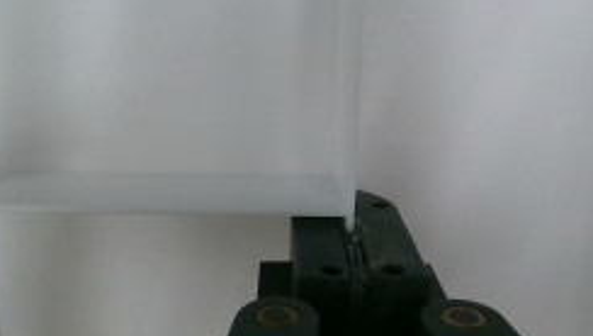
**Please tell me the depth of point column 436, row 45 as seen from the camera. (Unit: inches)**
Roughly 6 in.

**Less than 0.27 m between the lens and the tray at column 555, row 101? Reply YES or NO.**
YES

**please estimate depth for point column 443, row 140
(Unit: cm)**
Approximately 16 cm.

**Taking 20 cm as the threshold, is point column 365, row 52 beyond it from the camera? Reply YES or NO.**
NO

